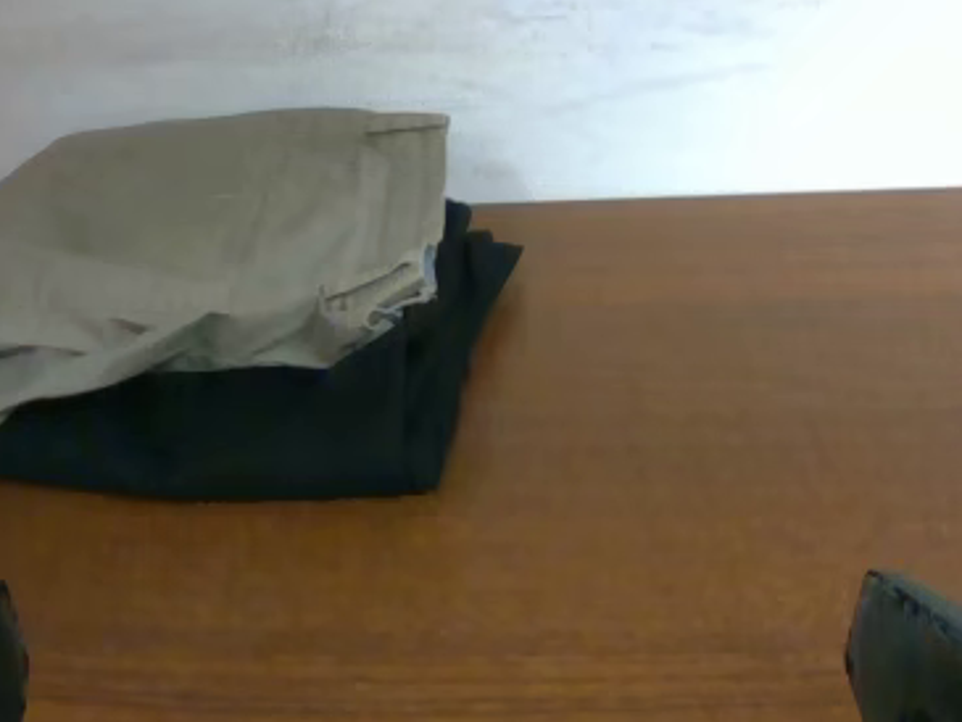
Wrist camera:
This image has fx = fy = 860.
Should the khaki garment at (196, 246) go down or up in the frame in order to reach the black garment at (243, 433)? down
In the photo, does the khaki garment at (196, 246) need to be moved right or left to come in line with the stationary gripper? right
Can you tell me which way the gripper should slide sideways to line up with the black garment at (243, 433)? left
